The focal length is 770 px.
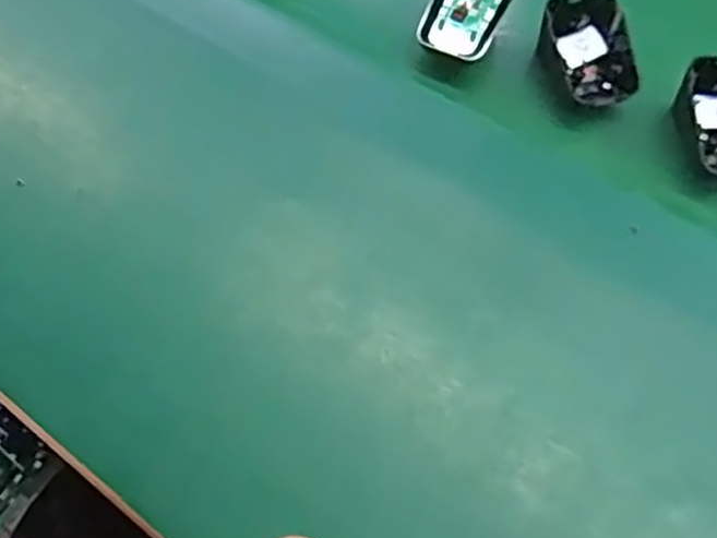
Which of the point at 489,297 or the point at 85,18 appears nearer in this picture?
the point at 489,297

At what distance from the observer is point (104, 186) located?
0.432 m

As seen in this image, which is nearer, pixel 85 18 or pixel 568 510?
pixel 568 510

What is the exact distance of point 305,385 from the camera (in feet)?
1.291

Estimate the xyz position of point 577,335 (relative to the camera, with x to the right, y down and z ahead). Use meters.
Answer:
(0.107, 0.033, 0.415)

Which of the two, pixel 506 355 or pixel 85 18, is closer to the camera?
pixel 506 355

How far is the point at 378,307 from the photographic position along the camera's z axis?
419 millimetres

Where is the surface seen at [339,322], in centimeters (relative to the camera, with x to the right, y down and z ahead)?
(-1.2, 2.8, 41.2)

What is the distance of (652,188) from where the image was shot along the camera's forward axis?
470mm

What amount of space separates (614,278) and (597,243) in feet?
0.075

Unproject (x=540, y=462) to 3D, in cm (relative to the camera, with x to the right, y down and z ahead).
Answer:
(8.2, 9.0, 38.3)

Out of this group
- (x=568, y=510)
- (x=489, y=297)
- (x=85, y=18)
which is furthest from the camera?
(x=85, y=18)

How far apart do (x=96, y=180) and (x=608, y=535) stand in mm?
319

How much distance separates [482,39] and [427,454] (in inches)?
10.06

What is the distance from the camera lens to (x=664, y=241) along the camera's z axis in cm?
44.6

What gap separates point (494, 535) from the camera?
1.207 feet

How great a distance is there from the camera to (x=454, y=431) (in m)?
0.387

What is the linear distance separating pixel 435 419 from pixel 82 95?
285 mm

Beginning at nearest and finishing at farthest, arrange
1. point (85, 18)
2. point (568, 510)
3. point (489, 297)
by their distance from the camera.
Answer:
point (568, 510)
point (489, 297)
point (85, 18)

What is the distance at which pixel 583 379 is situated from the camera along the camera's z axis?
403mm

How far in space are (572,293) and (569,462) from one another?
0.297 feet

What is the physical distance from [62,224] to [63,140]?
59mm

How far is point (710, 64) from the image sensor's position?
461mm
